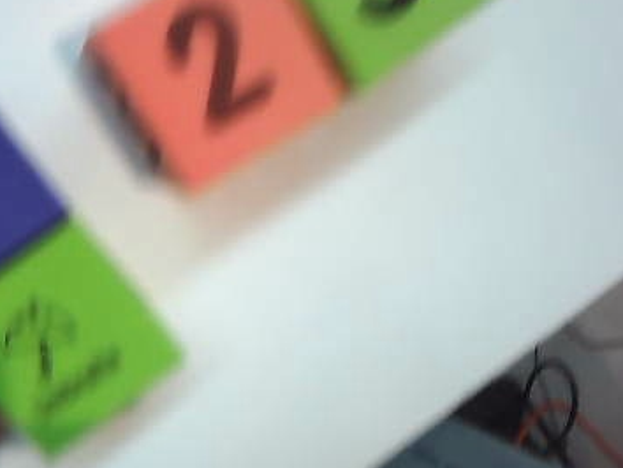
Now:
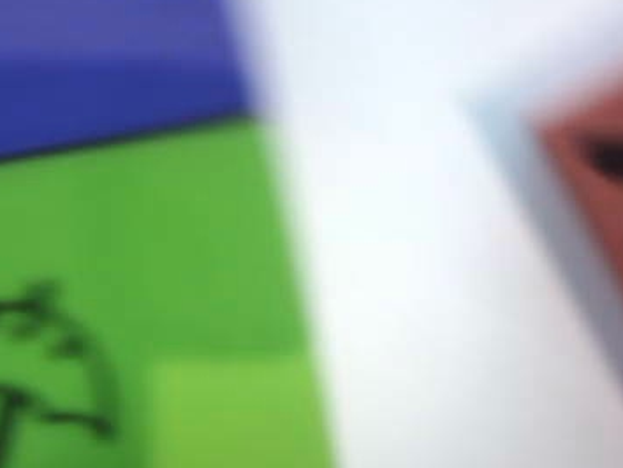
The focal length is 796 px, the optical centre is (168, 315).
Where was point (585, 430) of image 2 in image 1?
[129, 191]
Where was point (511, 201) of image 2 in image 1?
[86, 83]
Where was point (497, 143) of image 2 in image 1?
[76, 55]
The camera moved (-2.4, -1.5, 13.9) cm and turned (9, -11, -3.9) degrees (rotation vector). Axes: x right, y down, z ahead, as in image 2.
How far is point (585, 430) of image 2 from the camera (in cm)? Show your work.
Same point in image 1: (129, 191)
Lens distortion: small
Without the rotation = (129, 191) rotated by (-9, 11, 3.9) degrees = (287, 320)
Disparity in x = 287 - 585 = -298 px
Pixels from centre = 287 - 168 = 119 px
Depth = (focal length * move right - pixels from centre * move ahead) / disparity = (796 * (-2.4) - 119 * 13.9) / (-298) = (-1910.4 - 1654.1) / (-298) = -3564.5 / (-298) = 12.0 cm
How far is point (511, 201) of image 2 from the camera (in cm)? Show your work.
Same point in image 1: (86, 83)
Lens distortion: small
Without the rotation = (86, 83) rotated by (-9, 11, 3.9) degrees = (251, 214)
Disparity in x = 251 - 511 = -260 px
Pixels from centre = 251 - 168 = 83 px
Depth = (focal length * move right - pixels from centre * move ahead) / disparity = (796 * (-2.4) - 83 * 13.9) / (-260) = (-1910.4 - 1153.7) / (-260) = -3064.1 / (-260) = 11.8 cm
